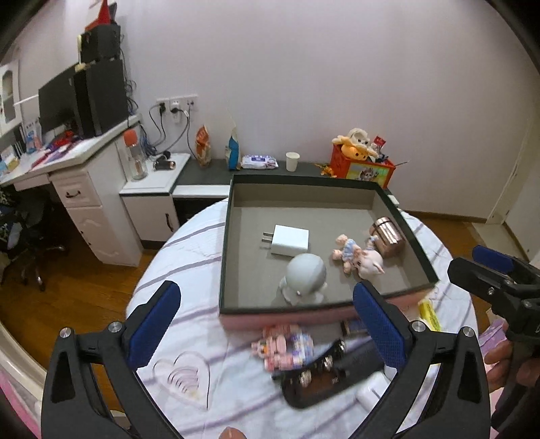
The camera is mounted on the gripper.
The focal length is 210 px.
**Question:** What's the straight distance from the round grey-white figurine seen at (304, 279) over to the white charger seen at (289, 241)?
**Answer:** 9.1 centimeters

**Question:** Would you mind estimating how wide the white charger seen at (289, 241) is?
**Answer:** 4.2 centimeters

